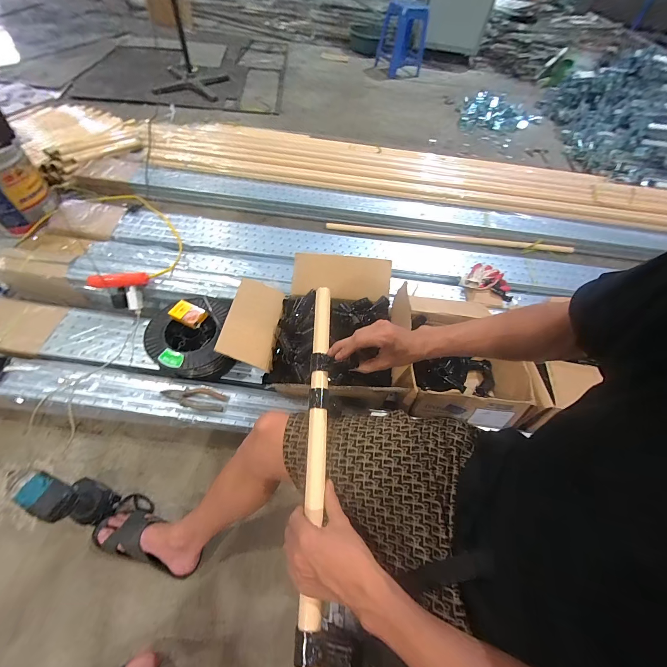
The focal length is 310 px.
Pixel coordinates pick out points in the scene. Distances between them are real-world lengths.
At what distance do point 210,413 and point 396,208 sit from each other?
1175 millimetres

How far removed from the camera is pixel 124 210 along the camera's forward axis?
1.244 metres

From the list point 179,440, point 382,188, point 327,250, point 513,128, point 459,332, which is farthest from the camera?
point 513,128

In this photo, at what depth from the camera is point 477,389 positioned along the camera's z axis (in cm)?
90.4

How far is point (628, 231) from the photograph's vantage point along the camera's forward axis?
144.0 cm

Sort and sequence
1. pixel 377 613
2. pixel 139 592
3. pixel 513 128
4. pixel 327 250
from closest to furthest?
pixel 377 613 → pixel 139 592 → pixel 327 250 → pixel 513 128

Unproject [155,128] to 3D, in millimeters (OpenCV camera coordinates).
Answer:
(-834, -961, 1442)

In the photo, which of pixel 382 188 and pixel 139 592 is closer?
pixel 139 592

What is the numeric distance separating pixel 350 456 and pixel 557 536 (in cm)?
26.0

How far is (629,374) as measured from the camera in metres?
0.378

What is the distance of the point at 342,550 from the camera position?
1.165 feet

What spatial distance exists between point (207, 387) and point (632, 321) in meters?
0.838

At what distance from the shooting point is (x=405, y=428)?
476 mm

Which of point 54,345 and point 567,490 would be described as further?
point 54,345

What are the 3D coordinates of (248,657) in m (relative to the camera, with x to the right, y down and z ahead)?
(-0.185, 0.703, 0.668)

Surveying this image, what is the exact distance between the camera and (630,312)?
35.9cm

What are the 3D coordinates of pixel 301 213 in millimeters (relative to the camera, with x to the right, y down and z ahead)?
(-146, -555, 1424)

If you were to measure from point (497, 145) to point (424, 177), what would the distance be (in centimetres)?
104.5

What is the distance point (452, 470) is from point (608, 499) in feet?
0.546

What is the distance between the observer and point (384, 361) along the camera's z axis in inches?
19.12

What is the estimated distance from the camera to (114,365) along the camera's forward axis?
90.1 cm

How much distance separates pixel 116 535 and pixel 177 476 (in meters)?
0.167

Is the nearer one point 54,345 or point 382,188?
point 54,345
